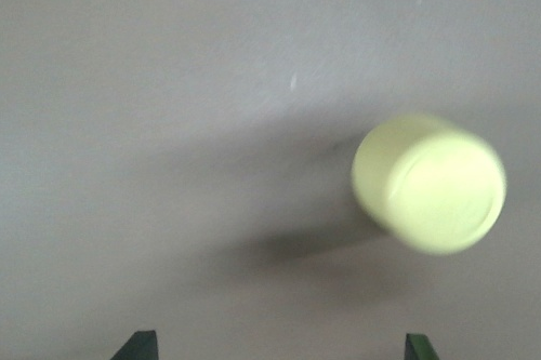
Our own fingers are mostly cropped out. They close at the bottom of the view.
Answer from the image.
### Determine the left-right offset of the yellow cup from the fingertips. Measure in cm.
6 to the right

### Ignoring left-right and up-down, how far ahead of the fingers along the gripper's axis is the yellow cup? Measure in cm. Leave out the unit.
4

